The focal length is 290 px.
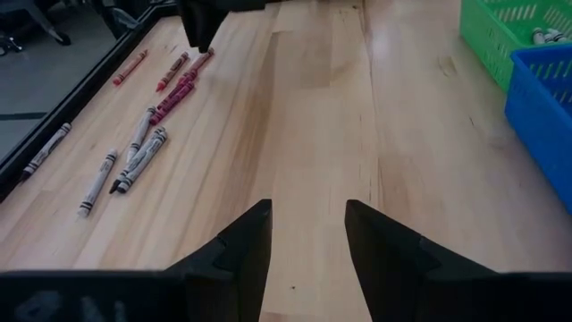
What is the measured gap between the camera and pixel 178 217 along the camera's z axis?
253 millimetres

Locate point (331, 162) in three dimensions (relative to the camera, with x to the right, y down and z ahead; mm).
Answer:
(39, -1, 265)

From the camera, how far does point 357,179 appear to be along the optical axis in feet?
0.814

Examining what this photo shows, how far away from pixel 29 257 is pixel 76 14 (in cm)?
394.3

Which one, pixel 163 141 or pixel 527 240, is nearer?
pixel 527 240

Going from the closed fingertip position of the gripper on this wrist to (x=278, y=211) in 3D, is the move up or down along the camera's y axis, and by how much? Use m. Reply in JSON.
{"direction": "down", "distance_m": 0.021}

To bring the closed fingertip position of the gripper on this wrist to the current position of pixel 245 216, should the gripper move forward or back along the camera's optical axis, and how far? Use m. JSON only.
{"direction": "back", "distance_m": 0.022}

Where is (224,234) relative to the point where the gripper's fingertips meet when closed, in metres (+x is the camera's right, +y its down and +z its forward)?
(-0.026, -0.001, -0.035)

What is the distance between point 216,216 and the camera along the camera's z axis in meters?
0.248

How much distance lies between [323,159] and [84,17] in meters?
3.862

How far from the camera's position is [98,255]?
0.241 m

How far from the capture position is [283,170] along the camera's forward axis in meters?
0.268

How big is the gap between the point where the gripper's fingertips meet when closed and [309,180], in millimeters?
147

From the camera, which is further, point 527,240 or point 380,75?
point 380,75

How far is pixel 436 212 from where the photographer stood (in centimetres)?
21.8

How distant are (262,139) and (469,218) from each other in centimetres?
19.3

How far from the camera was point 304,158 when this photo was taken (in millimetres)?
273

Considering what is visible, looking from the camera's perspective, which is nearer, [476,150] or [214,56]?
[476,150]

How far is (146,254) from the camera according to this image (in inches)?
9.25

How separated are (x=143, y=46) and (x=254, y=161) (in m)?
0.362

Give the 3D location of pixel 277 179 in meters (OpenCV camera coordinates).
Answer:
(-0.010, 0.014, 0.262)

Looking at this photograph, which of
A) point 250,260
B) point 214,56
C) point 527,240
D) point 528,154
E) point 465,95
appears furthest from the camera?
point 214,56

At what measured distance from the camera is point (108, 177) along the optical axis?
29.9 centimetres

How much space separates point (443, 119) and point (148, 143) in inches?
11.94

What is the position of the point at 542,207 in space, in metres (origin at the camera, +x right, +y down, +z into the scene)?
(0.183, 0.032, 0.206)

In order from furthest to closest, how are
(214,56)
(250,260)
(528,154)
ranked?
(214,56) → (528,154) → (250,260)

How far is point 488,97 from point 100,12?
2.950m
